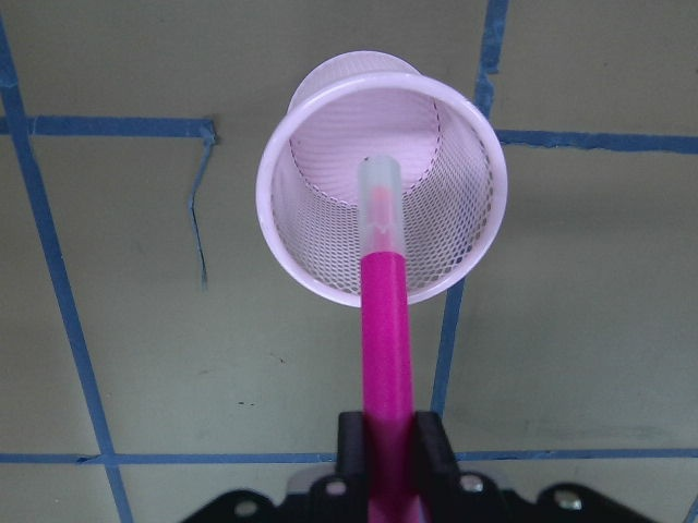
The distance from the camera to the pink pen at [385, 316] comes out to 16 cm.
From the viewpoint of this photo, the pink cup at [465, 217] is 21 cm away.
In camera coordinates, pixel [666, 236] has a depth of 31 cm.
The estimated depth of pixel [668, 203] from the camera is 30 cm.
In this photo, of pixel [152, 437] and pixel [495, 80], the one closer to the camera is pixel [495, 80].
